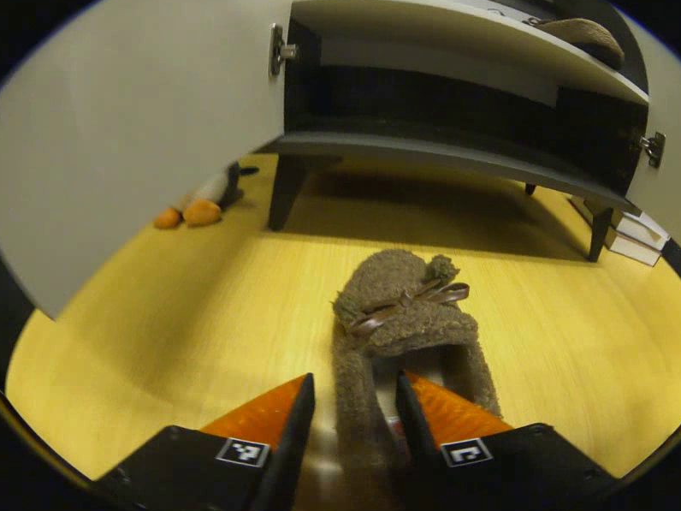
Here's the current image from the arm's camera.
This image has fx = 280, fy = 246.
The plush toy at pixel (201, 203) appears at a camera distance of 39.5 cm.
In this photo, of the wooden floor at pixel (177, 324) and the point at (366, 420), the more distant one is the wooden floor at pixel (177, 324).
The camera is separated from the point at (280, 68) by 21.2 cm.
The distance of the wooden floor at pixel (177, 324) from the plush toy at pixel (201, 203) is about 23.6 cm.
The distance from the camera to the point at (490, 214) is 42.2 cm.
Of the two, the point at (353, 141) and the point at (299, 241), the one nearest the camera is the point at (353, 141).
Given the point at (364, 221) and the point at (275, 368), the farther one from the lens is the point at (364, 221).
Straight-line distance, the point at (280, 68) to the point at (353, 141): 12.2 cm.
